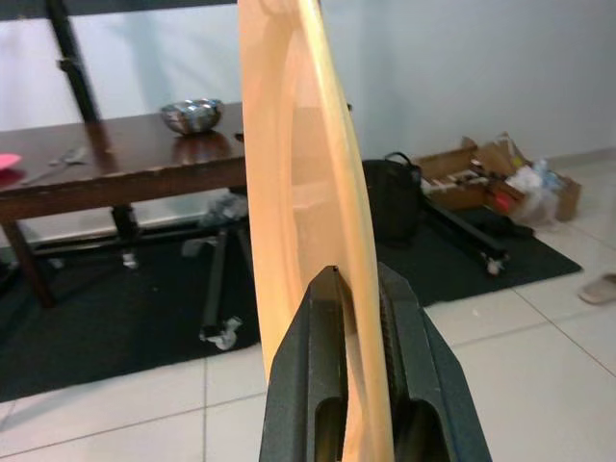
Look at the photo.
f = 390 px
The photo places pixel (296, 401) at a depth of 6.5 centimetres.
As the crow flies, pixel (556, 313) to pixel (269, 56) is 130.0 centimetres.
From the look of it, pixel (532, 191) is 153.2 centimetres from the camera.
